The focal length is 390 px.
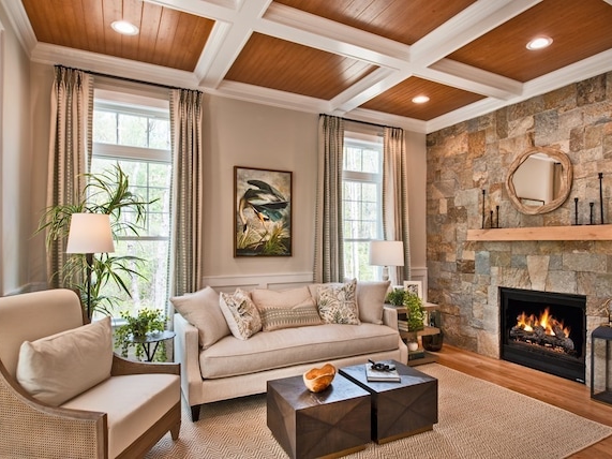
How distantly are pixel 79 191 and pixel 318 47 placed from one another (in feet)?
7.84

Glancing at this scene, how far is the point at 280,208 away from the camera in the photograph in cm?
443

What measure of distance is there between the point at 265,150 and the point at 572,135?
10.3ft

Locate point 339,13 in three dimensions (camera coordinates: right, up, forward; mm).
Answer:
(245, 1579, 2844)

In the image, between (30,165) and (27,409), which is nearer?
(27,409)

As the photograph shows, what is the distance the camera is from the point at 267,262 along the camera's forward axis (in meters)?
4.38

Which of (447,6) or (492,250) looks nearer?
(447,6)

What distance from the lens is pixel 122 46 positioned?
3.42m

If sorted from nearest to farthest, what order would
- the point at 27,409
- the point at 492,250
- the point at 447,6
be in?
1. the point at 27,409
2. the point at 447,6
3. the point at 492,250

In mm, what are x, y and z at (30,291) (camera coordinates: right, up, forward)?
(-2273, -509, 3313)

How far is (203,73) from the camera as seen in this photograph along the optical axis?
3733mm

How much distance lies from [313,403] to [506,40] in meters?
3.12

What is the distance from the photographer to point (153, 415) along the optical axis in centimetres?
226

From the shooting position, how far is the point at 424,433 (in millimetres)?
2653

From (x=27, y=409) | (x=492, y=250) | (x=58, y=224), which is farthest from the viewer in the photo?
(x=492, y=250)

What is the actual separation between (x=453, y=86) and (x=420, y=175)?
169 centimetres

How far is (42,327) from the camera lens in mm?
2321

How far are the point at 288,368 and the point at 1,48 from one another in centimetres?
309

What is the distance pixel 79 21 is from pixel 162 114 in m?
1.05

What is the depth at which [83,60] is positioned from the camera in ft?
11.6

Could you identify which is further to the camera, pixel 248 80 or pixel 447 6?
pixel 248 80

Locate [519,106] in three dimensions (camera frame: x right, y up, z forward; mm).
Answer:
(2347, 1350, 4203)

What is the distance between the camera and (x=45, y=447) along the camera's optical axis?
1862 millimetres
